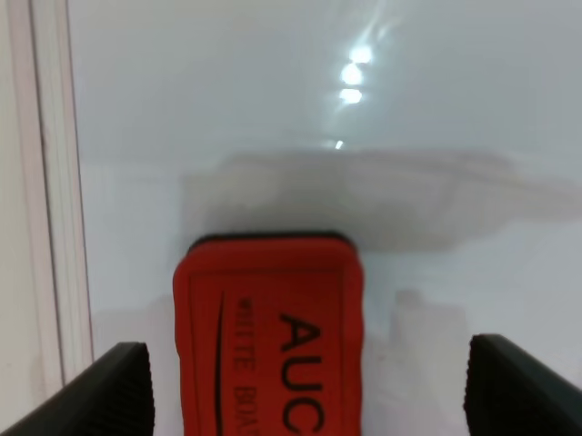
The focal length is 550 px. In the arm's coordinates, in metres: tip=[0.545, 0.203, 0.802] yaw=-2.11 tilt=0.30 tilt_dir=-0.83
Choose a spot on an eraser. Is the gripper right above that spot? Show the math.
Eraser: at (274, 337)
Where the gripper would land: (298, 315)
Gap right in the picture ≈ -0.007 m
Gap up in the picture ≈ -0.006 m
Picture right, in the arm's axes = (cos(yaw), sin(yaw)) = (cos(-2.11), sin(-2.11)) = (-0.513, -0.858)
Picture up, in the arm's axes = (-sin(yaw), cos(yaw)) = (0.858, -0.513)
Move = gap right · picture right + gap up · picture up = -0.007 · (-0.513, -0.858) + (-0.006) · (0.858, -0.513) = (-0.002, 0.009) m
Target = tip + move = (0.545, 0.203) + (-0.002, 0.009) = (0.543, 0.212) m
Length of the move = √((-0.002)² + 0.009²) = 0.009 m
Lined up (within 0.02 m)? 0.009 < 0.02, so yes
